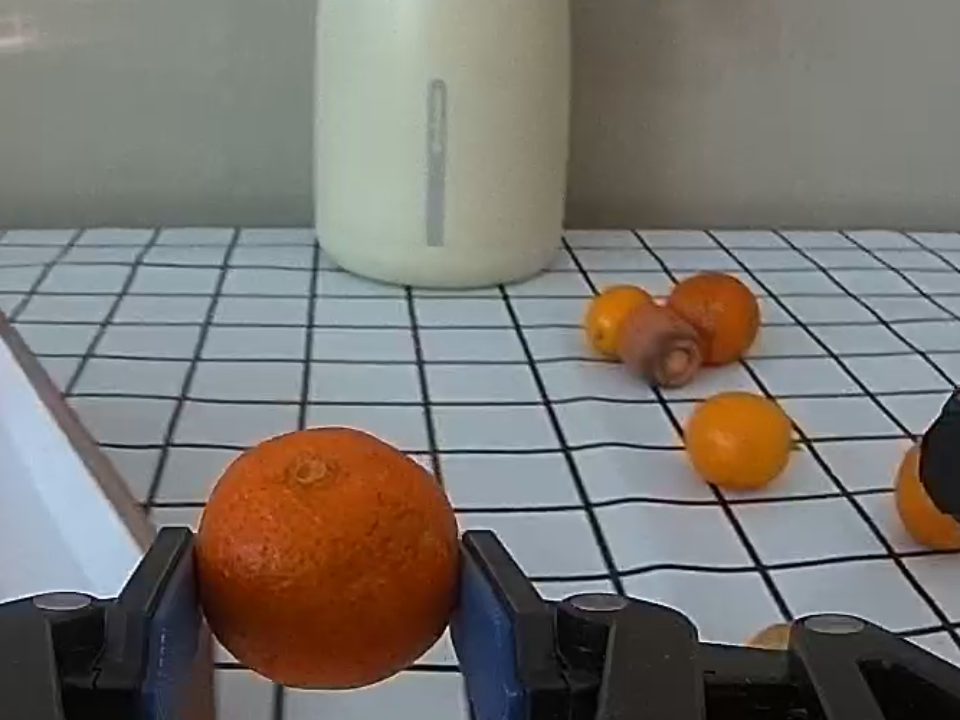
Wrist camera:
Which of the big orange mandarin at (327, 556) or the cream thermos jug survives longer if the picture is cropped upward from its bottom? the cream thermos jug
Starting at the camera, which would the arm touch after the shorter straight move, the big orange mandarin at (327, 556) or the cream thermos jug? the big orange mandarin
